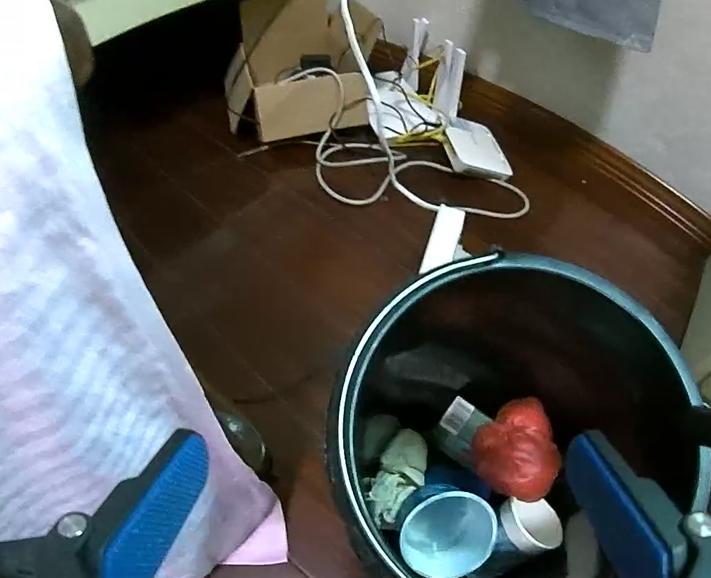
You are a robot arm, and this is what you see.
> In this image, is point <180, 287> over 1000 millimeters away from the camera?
no
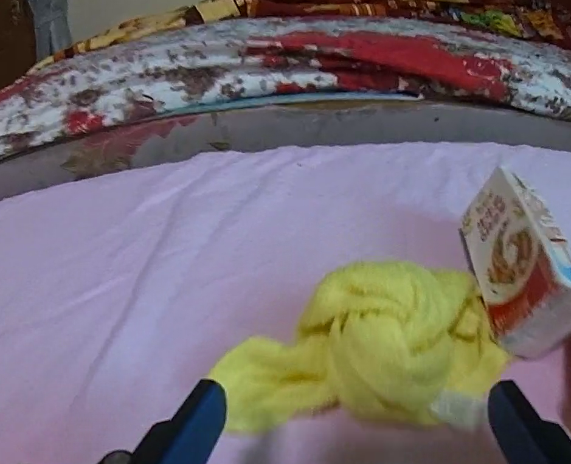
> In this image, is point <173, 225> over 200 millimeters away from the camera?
yes
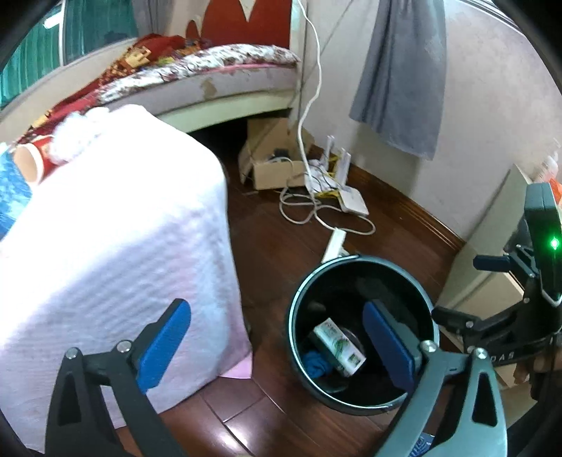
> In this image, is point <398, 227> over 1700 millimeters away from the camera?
no
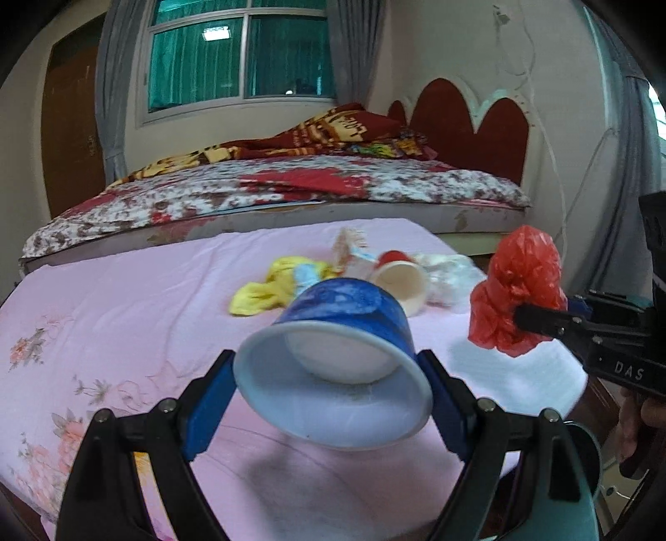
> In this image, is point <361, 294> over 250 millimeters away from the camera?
no
